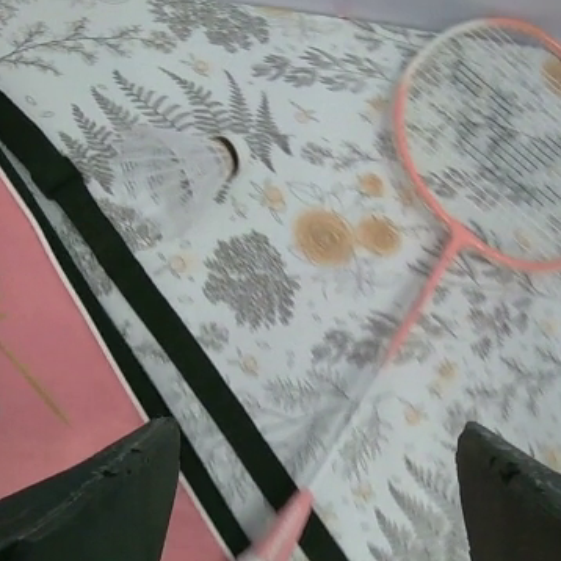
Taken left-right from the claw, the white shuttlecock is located 9.2 centimeters to the left.
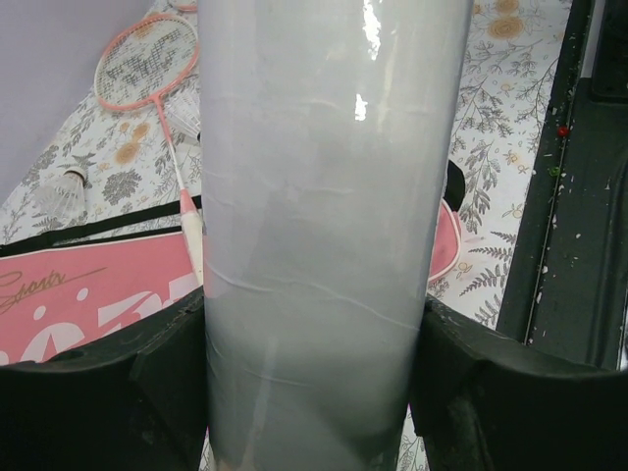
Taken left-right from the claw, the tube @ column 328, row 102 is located 0.4 centimeters to the right.
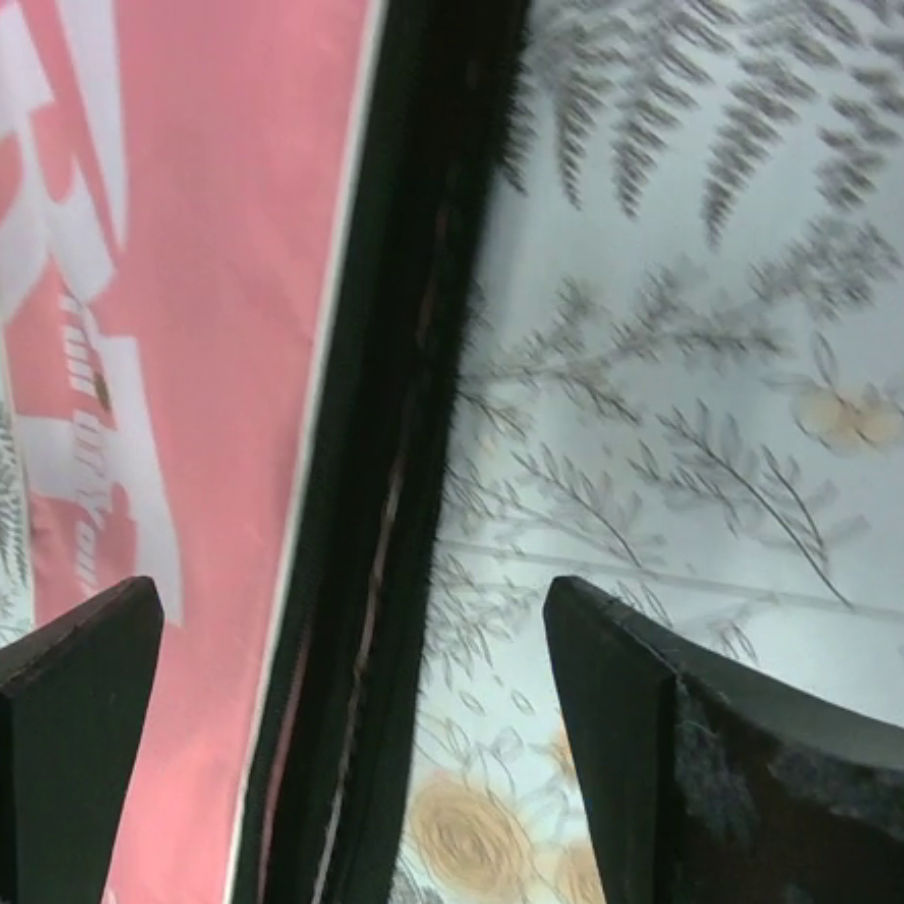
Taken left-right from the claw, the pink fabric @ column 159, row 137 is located 4.6 centimeters to the left.
